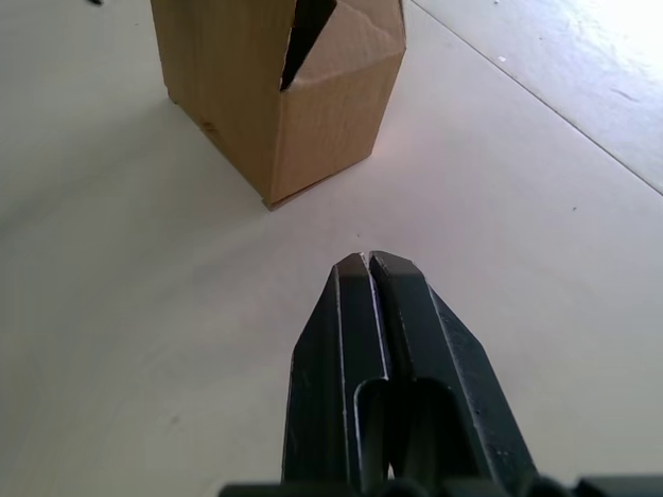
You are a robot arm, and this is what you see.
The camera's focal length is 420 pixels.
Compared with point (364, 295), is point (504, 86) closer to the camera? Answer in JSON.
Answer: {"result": false}
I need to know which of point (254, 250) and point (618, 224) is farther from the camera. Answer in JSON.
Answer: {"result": "point (618, 224)"}
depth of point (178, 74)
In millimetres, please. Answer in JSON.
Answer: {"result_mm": 212}
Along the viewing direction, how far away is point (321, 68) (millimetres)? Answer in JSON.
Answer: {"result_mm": 154}
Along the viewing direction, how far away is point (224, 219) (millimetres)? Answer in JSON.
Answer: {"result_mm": 196}
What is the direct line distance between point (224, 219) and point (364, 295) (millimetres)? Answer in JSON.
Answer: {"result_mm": 137}
